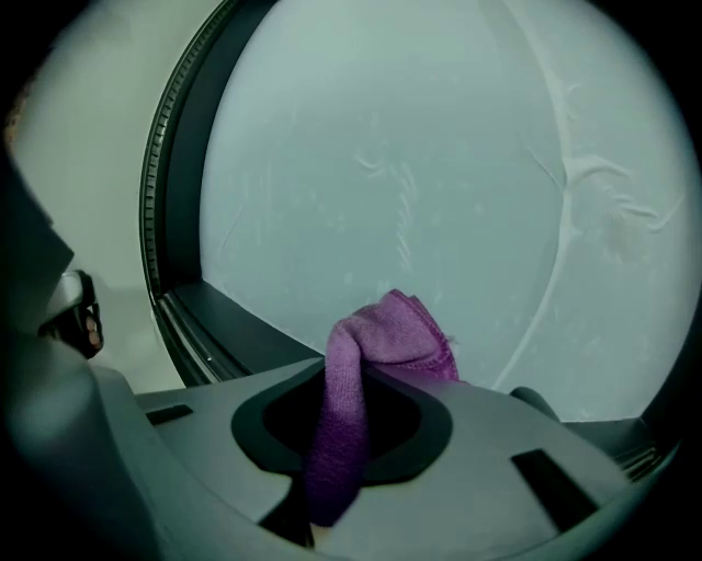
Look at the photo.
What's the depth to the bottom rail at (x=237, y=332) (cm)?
~13.8 centimeters

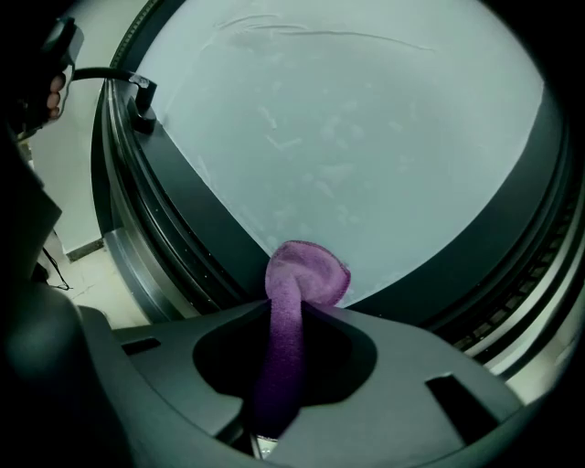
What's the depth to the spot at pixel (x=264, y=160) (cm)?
~11.4 centimeters

